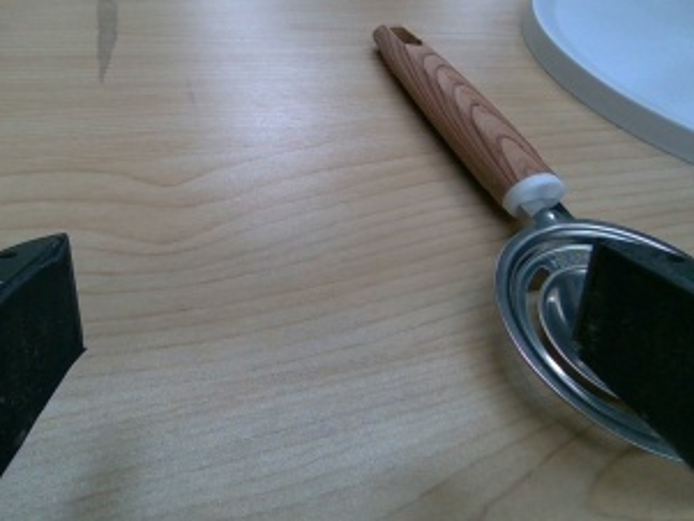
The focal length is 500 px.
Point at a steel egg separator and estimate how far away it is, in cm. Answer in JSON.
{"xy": [545, 259], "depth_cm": 14.4}
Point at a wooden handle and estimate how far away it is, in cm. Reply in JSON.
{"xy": [496, 153], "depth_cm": 16.2}
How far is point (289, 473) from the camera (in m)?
0.110
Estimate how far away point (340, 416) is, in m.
0.119
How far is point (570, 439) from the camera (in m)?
0.120
